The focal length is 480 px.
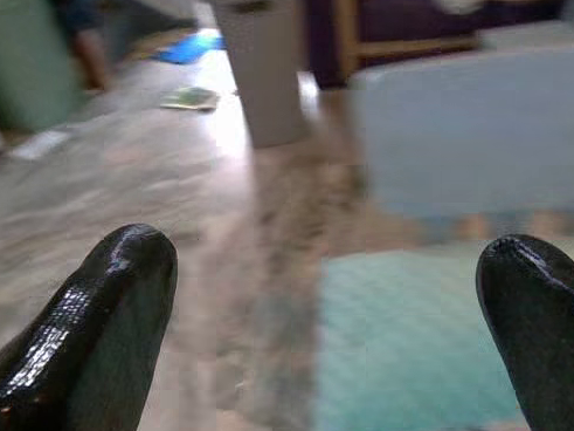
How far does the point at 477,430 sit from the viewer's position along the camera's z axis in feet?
1.431

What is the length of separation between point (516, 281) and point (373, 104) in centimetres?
47.8

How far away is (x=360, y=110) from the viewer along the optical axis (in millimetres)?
551

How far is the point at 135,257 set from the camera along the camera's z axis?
0.086m

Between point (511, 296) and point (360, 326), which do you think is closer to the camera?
point (511, 296)

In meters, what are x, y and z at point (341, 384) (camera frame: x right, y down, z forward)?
(0.055, 0.170, 0.475)

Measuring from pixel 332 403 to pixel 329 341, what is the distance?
0.222ft

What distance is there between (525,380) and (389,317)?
432mm

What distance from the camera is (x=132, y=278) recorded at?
0.081 metres

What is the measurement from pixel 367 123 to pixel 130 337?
50.6 centimetres

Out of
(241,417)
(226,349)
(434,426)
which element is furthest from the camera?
(226,349)

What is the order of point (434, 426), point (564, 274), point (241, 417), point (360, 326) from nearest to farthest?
point (564, 274), point (434, 426), point (360, 326), point (241, 417)

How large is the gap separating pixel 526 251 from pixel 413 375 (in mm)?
402

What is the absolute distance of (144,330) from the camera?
8.4cm

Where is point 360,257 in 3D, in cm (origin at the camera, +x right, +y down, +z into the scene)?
(9.2, 5.3, 59.7)

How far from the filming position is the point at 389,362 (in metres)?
0.470

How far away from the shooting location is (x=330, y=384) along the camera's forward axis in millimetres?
482

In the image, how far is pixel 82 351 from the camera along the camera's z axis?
0.064 m

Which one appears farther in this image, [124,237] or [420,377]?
[420,377]

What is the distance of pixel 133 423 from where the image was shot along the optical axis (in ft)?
0.277

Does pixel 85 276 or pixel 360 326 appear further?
pixel 360 326

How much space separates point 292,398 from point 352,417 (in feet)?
1.725

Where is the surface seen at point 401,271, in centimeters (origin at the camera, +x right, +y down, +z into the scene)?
(13.2, 6.4, 54.7)
